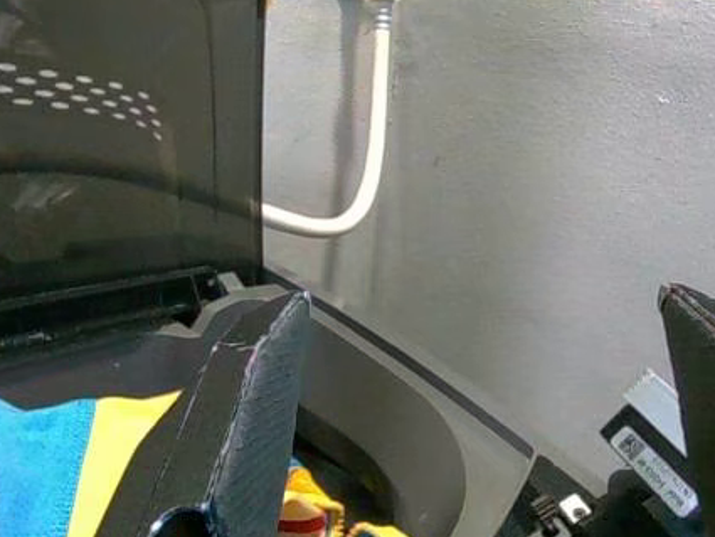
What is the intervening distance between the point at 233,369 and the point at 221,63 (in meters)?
0.458

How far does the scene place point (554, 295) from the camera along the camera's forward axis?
0.768m

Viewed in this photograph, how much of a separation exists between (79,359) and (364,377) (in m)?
0.193

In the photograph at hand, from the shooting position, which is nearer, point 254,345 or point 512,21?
point 254,345

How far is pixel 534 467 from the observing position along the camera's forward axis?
0.404 m

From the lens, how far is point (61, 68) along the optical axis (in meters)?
0.433

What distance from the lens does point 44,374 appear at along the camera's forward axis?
1.506 ft

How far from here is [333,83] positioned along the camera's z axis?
2.710 feet

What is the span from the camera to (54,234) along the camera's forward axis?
0.468 meters

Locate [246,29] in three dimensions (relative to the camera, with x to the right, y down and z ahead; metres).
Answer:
(-0.084, -0.181, 0.509)

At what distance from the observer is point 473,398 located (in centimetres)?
44.7

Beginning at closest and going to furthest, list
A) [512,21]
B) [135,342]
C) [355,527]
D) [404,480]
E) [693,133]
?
[355,527], [404,480], [135,342], [693,133], [512,21]

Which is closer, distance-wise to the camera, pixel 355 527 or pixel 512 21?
pixel 355 527

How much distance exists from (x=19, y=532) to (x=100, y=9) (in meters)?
0.319

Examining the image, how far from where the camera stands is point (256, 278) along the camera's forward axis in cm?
57.5

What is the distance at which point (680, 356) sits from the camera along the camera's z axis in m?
0.102

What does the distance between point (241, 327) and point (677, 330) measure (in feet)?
0.217

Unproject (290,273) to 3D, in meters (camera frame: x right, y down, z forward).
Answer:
(-0.056, 0.003, 0.576)

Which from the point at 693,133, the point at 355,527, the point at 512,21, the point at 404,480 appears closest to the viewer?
the point at 355,527

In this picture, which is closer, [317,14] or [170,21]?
[170,21]

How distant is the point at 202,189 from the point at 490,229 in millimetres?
404

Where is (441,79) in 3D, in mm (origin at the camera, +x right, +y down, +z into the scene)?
(106, -238, 838)

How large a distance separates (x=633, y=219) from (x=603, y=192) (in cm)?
4.4
